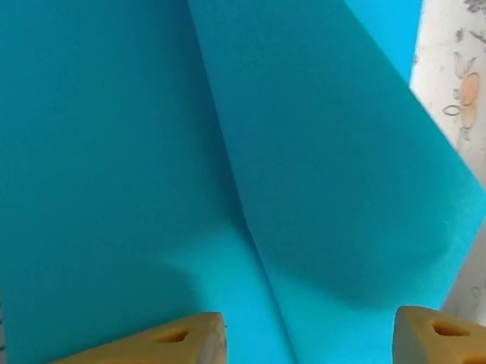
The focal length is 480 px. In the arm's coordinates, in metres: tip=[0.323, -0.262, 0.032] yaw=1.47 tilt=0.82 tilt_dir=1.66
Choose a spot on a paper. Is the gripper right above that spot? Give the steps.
Paper: at (317, 107)
Spot straight below the gripper: (248, 295)
Offset right in the image ≈ 0.014 m
Offset up in the image ≈ 0.042 m
Image right, in the arm's axes = (cos(yaw), sin(yaw)) = (cos(1.47), sin(1.47)) = (0.101, 0.995)
Image up, in the arm's axes = (-sin(yaw), cos(yaw)) = (-0.995, 0.101)
Move = offset right × image right + offset up × image up = 0.014 × (0.101, 0.995) + 0.042 × (-0.995, 0.101) = (-0.040, 0.018) m
Target = tip + move = (0.323, -0.262) + (-0.040, 0.018) = (0.283, -0.244) m
Distance to move = √((-0.040)² + 0.018²) = 0.044 m
Lined up (within 0.02 m)? 0.044 ≥ 0.02, so no
